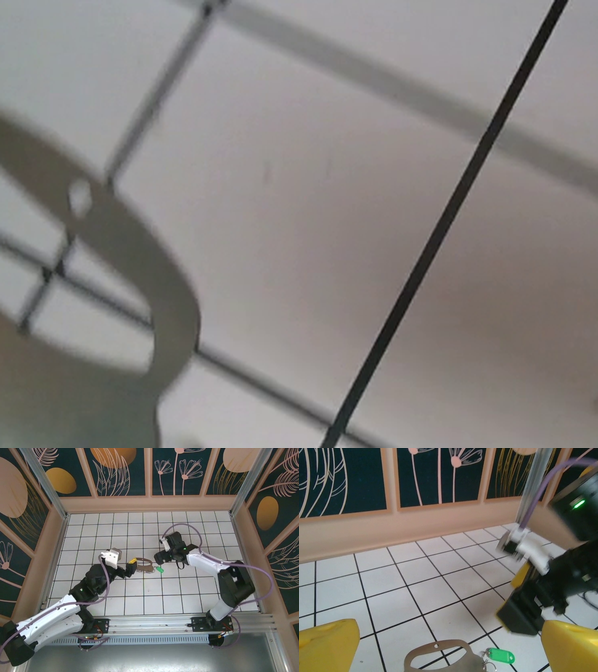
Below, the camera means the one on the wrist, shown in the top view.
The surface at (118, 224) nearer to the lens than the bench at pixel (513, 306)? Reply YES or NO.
NO

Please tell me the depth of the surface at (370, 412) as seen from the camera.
~17.7cm

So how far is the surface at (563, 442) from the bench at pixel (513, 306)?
~4.1cm

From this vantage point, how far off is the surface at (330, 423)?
~17.8cm

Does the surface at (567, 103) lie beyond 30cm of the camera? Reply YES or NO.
NO

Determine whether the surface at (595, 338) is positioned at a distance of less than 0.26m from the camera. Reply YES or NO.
YES

